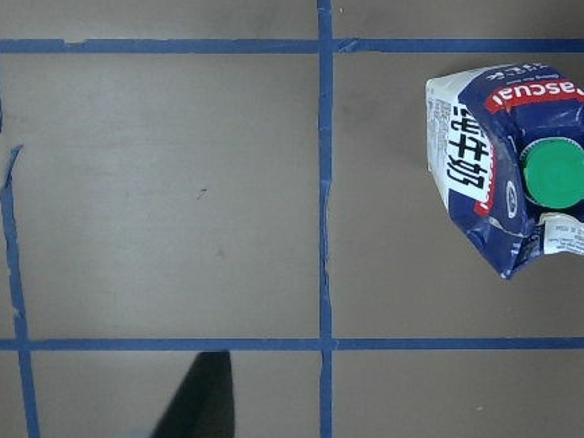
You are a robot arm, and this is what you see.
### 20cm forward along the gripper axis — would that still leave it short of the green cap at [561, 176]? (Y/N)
N.

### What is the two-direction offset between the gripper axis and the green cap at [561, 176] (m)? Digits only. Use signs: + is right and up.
0.073, 0.029

